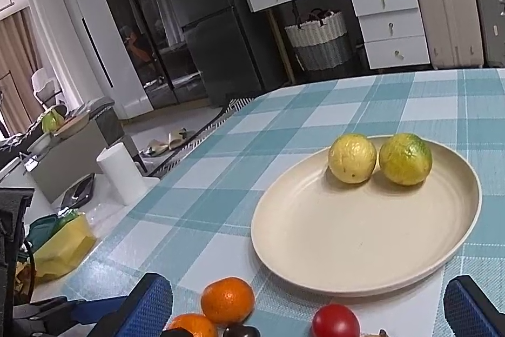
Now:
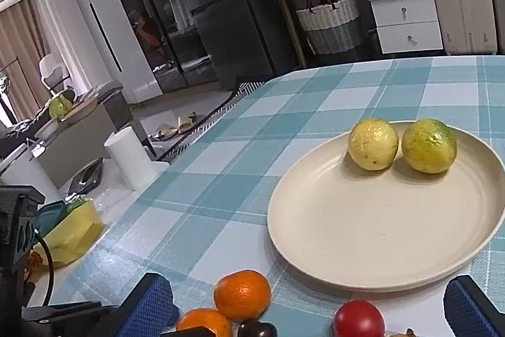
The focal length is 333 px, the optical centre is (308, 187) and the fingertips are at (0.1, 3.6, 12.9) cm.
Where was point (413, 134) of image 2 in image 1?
[390, 148]
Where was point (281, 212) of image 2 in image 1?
[264, 224]
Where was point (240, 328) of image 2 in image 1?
[225, 332]
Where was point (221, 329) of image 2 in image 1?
[206, 333]
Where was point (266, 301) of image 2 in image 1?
[249, 306]
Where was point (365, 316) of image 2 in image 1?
[341, 319]
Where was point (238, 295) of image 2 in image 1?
[223, 301]
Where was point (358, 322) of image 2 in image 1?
[334, 325]
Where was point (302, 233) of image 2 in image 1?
[285, 243]
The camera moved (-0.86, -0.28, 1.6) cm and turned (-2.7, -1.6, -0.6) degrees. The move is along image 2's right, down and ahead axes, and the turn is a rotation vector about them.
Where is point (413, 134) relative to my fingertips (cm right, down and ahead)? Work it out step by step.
Match in image 1: (390, 148)
Lens distortion: too large to triangulate
Estimated depth ≈ 27.3 cm
Right of the camera ≈ 9.0 cm
Down from the camera ≈ -4.5 cm
Offset = (right, down, depth) - fingertips = (9.0, -4.5, 27.3) - (0.1, 3.6, 12.9) = (8.9, -8.1, 14.4) cm
Between the fingers? no
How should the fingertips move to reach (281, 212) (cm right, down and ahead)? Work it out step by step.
Match in image 1: (264, 224)
Lens distortion: small
Without the rotation = (264, 224) rotated by (2.7, 1.6, 0.6) degrees = (273, 208)
Shift in x = 273 - 281 = -8 px, too small to triangulate
Estimated depth ≈ 28.9 cm
Right of the camera = (x - centre x) · depth / focal length = (281 - 308) · 28.9 / 333 = -2.3 cm
Down from the camera = (y - centre y) · depth / focal length = (212 - 187) · 28.9 / 333 = 2.2 cm
Offset = (right, down, depth) - fingertips = (-2.3, 2.2, 28.9) - (0.1, 3.6, 12.9) = (-2.4, -1.4, 16.0) cm
Between the fingers? no
